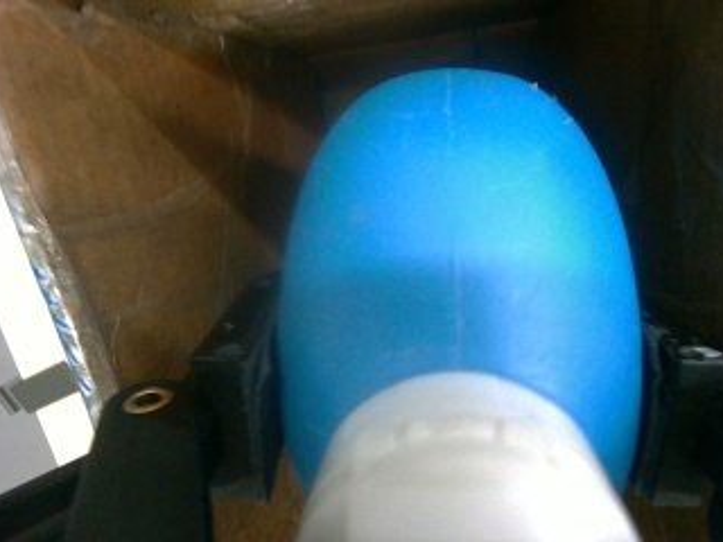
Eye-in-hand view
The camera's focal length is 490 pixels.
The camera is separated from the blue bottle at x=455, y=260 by seven centimetres.
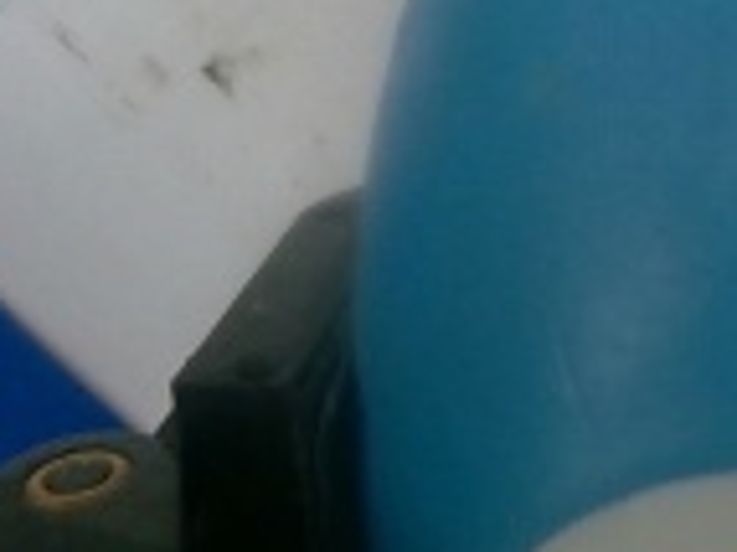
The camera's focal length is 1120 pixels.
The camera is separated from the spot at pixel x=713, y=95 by seven centimetres.
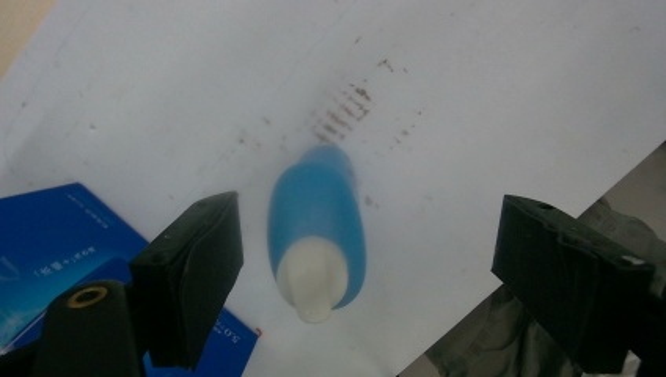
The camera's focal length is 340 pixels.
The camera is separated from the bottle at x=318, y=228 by seventeen centimetres.
